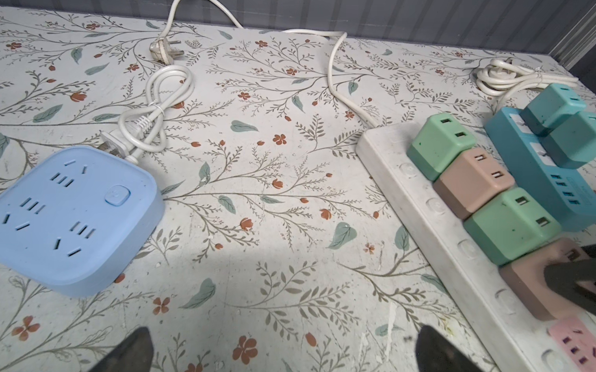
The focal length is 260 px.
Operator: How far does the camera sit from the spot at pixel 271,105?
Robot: I'd estimate 33.7 centimetres.
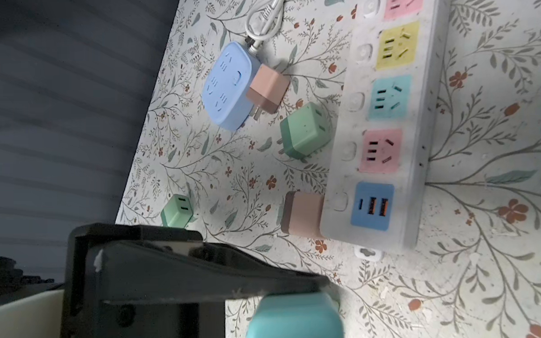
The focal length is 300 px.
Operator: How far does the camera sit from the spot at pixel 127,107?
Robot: I'd estimate 72.1 centimetres.
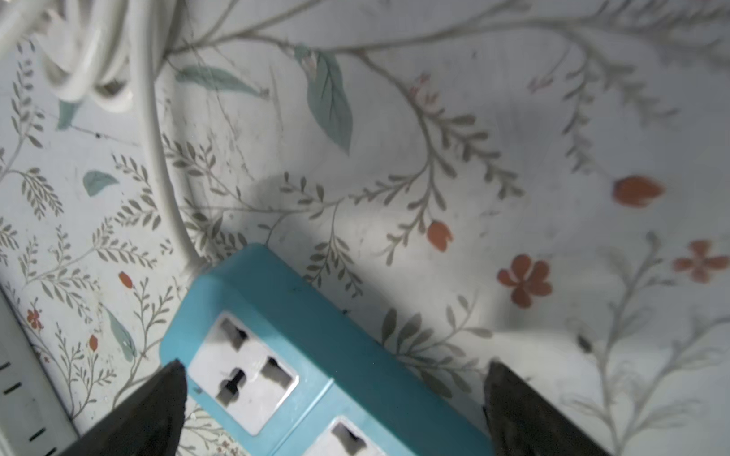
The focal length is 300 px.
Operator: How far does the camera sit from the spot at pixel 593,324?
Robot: I'd estimate 10.9 centimetres.
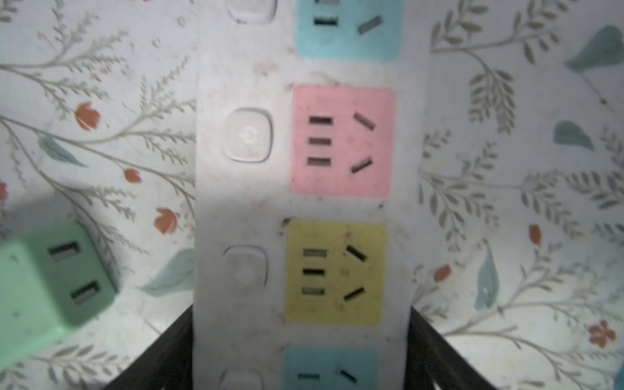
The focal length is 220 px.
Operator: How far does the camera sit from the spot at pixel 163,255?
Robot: I'd estimate 10.4 centimetres.
